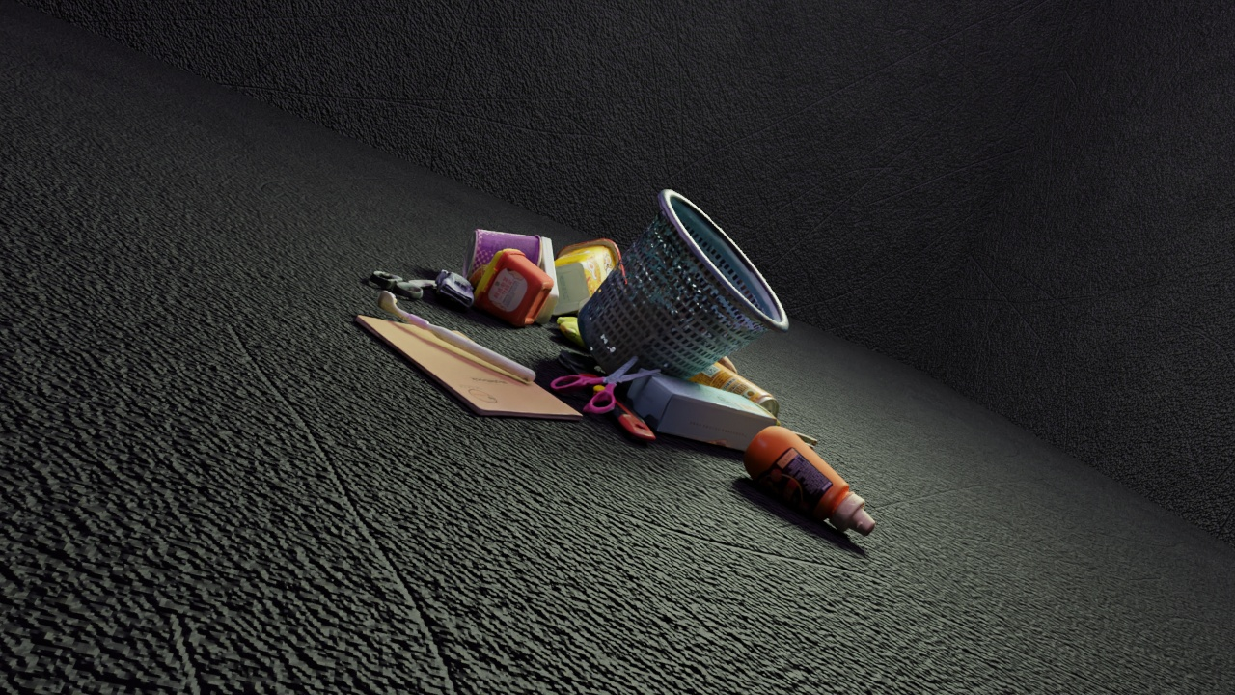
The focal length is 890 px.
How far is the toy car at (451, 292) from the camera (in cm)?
117.7
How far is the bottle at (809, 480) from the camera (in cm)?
92.7
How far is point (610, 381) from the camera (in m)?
0.976
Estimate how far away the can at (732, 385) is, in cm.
121.5
